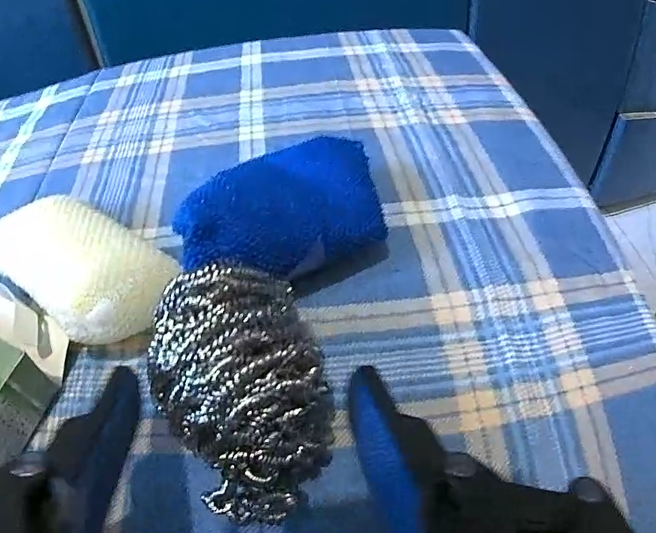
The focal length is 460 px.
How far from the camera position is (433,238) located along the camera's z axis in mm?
177

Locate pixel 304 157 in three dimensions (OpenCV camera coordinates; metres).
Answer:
(-0.008, -0.041, 0.169)

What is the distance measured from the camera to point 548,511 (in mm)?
70

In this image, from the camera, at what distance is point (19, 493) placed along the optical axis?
0.197 feet

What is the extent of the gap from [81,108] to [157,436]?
22.8 centimetres

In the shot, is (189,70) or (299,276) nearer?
(299,276)

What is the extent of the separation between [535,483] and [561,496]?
0.05 meters

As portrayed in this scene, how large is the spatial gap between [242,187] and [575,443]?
0.14 m

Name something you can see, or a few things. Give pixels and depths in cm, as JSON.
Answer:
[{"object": "pale yellow sponge", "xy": [81, 271], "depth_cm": 14.0}, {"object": "blue cloth", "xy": [285, 207], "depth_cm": 14.6}, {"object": "steel wool scrubber", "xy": [239, 384], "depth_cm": 10.1}]

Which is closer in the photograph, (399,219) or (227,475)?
(227,475)

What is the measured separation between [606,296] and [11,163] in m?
0.31

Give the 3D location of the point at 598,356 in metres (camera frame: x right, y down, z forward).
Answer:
(0.097, 0.031, 0.141)

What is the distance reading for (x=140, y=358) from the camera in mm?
146

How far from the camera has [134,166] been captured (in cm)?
21.2

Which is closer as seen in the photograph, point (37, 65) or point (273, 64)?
point (273, 64)

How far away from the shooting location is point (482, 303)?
15.8cm

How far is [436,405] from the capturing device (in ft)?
0.44

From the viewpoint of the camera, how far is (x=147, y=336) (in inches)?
5.96
